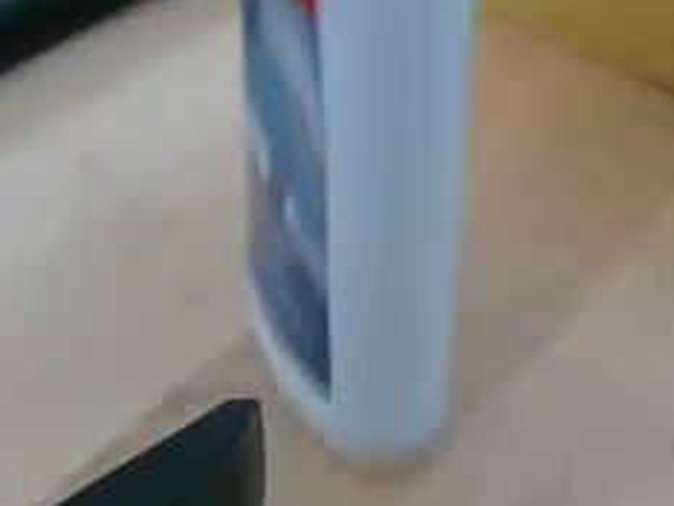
[request] Judge whether pixel (50, 316) lies more than 30 cm away from the camera. True or false?
[reply] false
[request] If I'm looking through this camera, how far away is pixel (525, 174)? No need to be exact.
[reply] 23 cm
[request] farther from camera: pixel (409, 174) or pixel (325, 345)?
[reply] pixel (325, 345)
[request] Please give distance of pixel (409, 174) from pixel (429, 397). No need to be exact.
[reply] 5 cm
[request] Between pixel (525, 174) and pixel (334, 383), what's the distance? No need to be exact.
[reply] 9 cm
[request] What is the distance between the camera and pixel (429, 397)? No need to be exact.
[reply] 16 cm
[request] From where this photo was taken, how far away is pixel (409, 348)? No need to be exact.
[reply] 15 cm
[request] How far do you reckon pixel (50, 316) is from pixel (409, 348)? No need to be exact.
[reply] 9 cm
